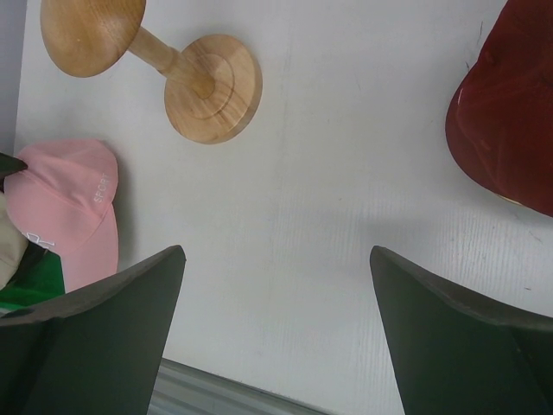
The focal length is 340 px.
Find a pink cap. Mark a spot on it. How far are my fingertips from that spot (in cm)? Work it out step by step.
Where the fingertips would meet: at (274, 252), depth ≈ 14.9 cm
Pink cap: at (60, 199), depth ≈ 46.7 cm
Forward = object depth - fingertip depth = 46.7 - 14.9 = 31.8 cm
Right of the fingertips ≈ -30.1 cm
Down from the fingertips ≈ -3.6 cm
Straight-line distance = sqrt(forward^2 + right^2 + down^2) = sqrt(31.8^2 + (-30.1)^2 + (-3.6)^2) = 43.9 cm
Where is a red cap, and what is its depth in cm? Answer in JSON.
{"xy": [499, 114], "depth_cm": 19.4}
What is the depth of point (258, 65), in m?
0.465
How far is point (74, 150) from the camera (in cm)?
51.7
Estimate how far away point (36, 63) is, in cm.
66.6
